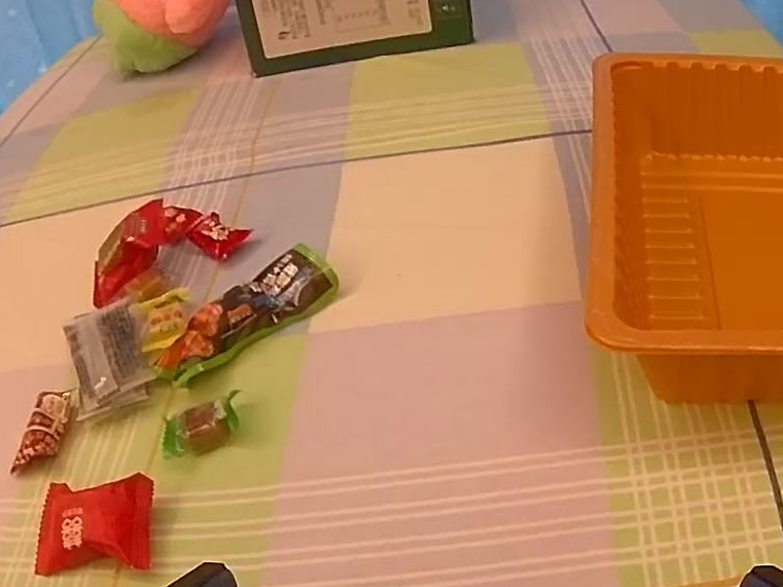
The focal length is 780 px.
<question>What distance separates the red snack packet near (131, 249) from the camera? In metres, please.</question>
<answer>around 0.432 metres</answer>
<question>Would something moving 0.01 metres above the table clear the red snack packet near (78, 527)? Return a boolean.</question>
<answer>false</answer>
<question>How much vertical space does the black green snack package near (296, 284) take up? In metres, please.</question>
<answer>around 0.025 metres</answer>
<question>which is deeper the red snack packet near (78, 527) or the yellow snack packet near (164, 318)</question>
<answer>the yellow snack packet</answer>
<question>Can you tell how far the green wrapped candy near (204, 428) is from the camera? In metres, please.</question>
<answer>around 0.348 metres</answer>
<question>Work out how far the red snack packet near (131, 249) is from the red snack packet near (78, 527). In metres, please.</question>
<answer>around 0.198 metres</answer>
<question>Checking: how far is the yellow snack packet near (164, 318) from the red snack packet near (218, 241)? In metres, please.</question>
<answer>around 0.068 metres</answer>
